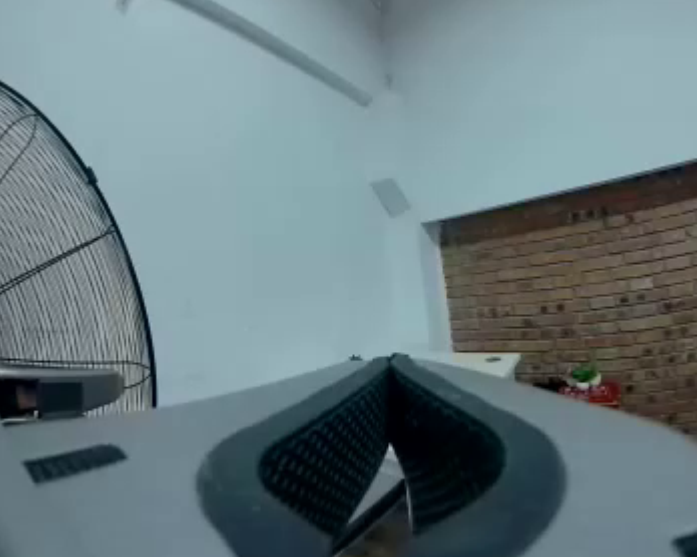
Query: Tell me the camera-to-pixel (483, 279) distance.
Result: The z-distance from the camera to pixel (483, 279) is 141.3 centimetres.
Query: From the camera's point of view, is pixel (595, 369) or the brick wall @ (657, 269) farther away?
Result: Between the brick wall @ (657, 269) and pixel (595, 369), the one lying at greater depth is pixel (595, 369).
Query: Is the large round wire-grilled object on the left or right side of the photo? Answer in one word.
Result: Left
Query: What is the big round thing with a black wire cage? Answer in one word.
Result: Fan
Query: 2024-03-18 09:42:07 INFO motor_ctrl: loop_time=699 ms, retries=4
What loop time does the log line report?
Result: The log line reports a loop time of 699 ms.
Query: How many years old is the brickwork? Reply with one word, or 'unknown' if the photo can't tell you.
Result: Unknown
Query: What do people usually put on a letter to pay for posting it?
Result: A postage stamp
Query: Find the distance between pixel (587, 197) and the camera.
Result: The distance between the lens and pixel (587, 197) is 103.9 centimetres.
